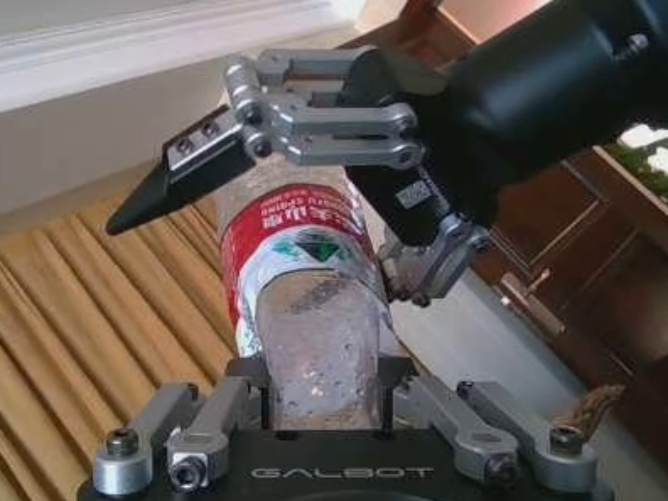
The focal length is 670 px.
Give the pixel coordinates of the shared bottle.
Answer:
[299, 287]

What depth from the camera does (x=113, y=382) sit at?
2.047m

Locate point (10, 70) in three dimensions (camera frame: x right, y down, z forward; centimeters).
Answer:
(-75.9, -42.4, 149.3)

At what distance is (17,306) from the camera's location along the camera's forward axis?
2.064m

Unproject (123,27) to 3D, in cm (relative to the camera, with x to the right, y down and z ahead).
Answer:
(-54.9, -58.2, 167.8)

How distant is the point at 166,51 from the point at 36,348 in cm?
99.2

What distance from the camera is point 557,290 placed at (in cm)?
166.3

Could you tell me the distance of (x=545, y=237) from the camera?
166.9 cm

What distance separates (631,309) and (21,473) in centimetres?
160.4

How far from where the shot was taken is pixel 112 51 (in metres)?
1.654

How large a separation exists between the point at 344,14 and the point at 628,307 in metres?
1.252

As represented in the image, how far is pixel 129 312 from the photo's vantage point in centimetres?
220.3

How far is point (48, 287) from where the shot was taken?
2.151 meters

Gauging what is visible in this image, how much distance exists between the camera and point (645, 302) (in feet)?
5.227
